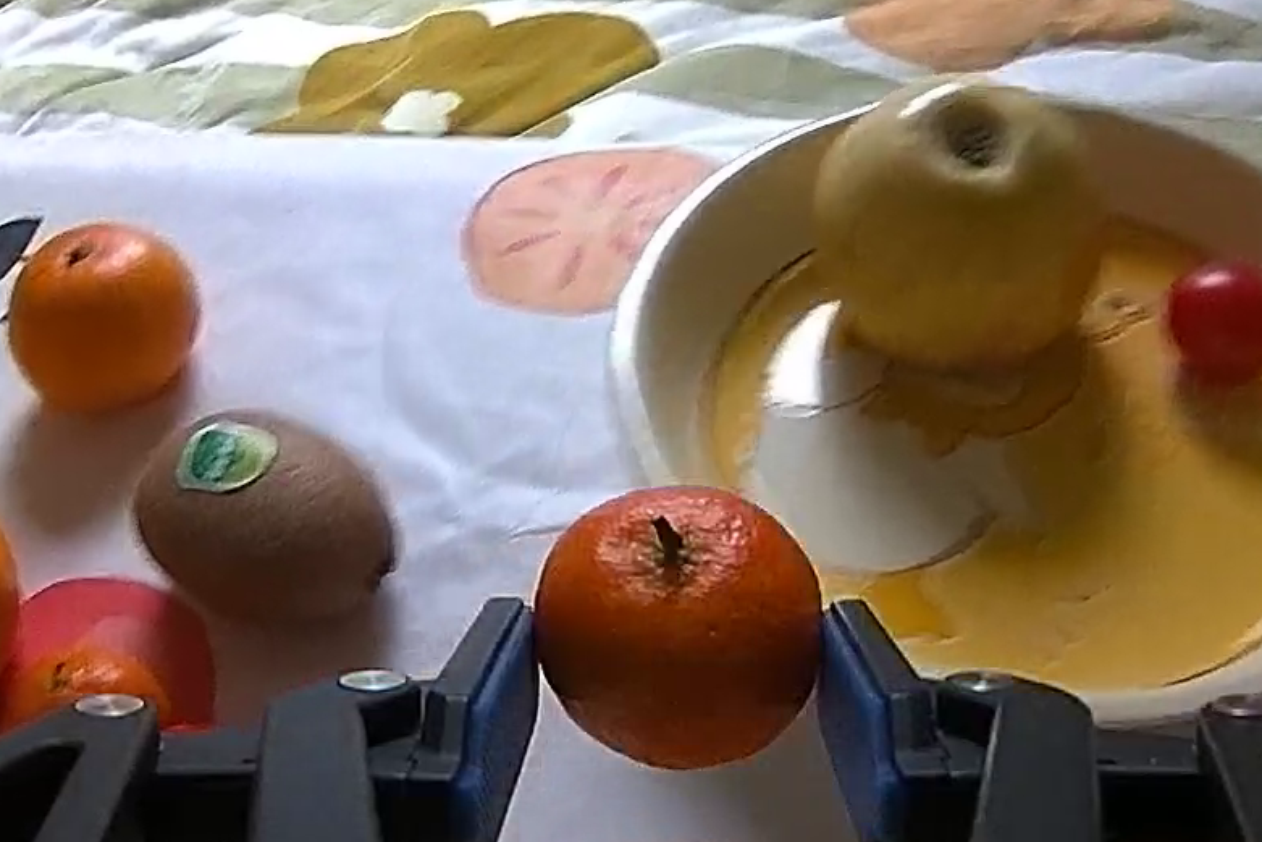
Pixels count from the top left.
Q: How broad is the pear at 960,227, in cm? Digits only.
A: 7
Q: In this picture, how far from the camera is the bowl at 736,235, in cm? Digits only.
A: 31
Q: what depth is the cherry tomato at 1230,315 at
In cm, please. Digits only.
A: 27
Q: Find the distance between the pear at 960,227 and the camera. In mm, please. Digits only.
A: 261
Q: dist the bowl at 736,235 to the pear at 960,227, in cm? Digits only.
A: 7
